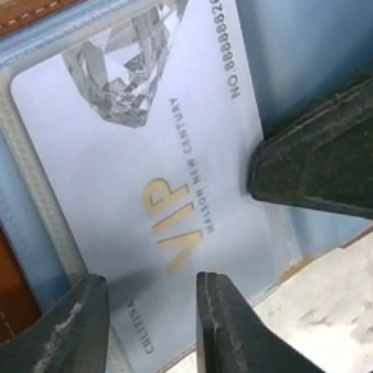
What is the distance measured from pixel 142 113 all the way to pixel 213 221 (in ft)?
0.117

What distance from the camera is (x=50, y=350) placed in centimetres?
9.5

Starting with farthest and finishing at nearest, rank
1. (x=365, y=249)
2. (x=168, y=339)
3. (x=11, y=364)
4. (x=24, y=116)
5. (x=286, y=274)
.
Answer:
1. (x=365, y=249)
2. (x=286, y=274)
3. (x=168, y=339)
4. (x=24, y=116)
5. (x=11, y=364)

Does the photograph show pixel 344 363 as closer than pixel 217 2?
No

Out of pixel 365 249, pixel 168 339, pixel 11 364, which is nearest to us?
pixel 11 364

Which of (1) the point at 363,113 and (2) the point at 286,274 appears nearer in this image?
(1) the point at 363,113

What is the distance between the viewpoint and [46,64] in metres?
0.127

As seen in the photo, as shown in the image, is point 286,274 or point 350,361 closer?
point 286,274

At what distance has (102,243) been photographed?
147 mm

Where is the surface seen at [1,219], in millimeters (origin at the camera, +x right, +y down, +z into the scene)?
(-37, 7, 131)

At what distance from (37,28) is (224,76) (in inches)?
1.82

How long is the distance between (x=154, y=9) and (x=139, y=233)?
5.0cm

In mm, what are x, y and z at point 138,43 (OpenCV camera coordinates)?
(-10, -30, 138)

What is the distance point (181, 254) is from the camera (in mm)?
161

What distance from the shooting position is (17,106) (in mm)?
126

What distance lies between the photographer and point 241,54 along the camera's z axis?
0.505ft

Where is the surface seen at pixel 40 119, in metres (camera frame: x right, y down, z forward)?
(-0.029, -0.013, 0.130)

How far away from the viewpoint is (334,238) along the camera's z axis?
0.631 ft

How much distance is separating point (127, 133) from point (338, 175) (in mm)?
51

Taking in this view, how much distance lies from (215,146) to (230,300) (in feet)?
0.153

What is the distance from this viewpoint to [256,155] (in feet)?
0.529

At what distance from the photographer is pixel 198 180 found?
0.514 feet
